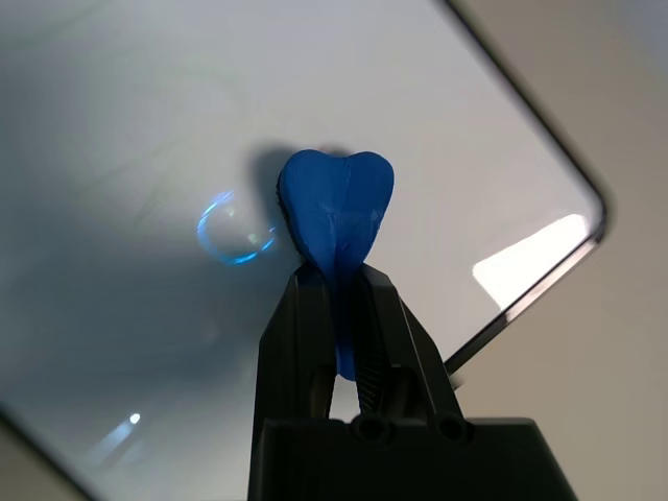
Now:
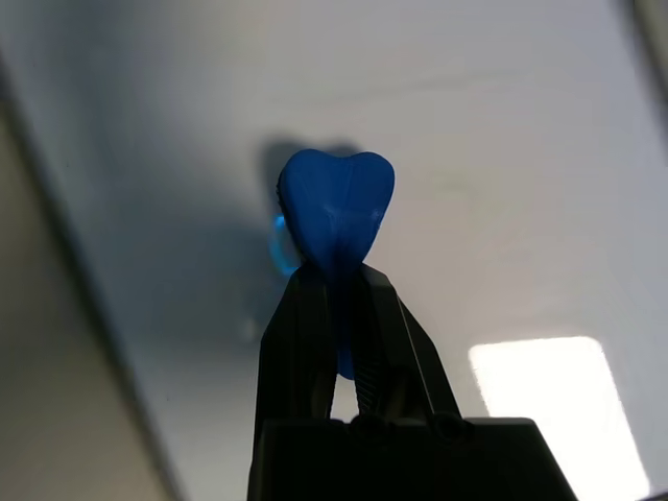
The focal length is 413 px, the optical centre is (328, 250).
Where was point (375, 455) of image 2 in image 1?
on the gripper
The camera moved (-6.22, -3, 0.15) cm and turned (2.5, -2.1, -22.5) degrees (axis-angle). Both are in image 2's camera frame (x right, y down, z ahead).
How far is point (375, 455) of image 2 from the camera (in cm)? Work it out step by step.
In image 1: it moves with the camera, so can't triangulate
Depth by eye ≈ 6.3 cm
